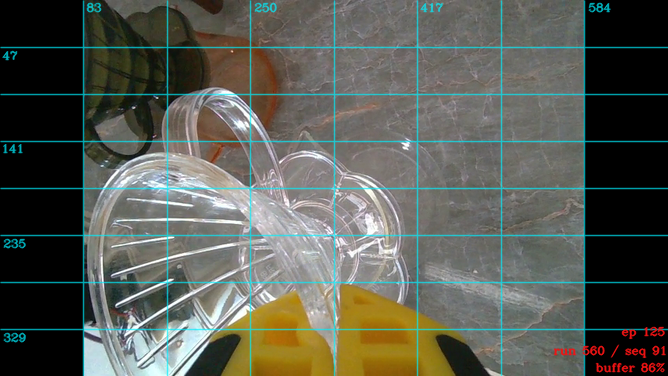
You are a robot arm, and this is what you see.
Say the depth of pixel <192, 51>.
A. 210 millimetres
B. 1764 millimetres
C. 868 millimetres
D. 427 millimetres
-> A. 210 millimetres
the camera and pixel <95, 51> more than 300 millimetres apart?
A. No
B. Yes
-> A. No
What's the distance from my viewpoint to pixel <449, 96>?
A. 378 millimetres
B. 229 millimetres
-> B. 229 millimetres
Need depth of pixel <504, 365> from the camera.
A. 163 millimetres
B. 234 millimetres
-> B. 234 millimetres
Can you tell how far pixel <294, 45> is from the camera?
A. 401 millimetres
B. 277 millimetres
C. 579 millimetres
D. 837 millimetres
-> B. 277 millimetres
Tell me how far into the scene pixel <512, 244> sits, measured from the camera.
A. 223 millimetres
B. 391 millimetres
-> A. 223 millimetres
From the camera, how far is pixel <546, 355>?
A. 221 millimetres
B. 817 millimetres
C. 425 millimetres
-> A. 221 millimetres
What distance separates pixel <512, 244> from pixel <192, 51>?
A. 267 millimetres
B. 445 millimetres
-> A. 267 millimetres
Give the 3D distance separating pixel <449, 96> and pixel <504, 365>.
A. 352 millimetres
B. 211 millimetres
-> B. 211 millimetres
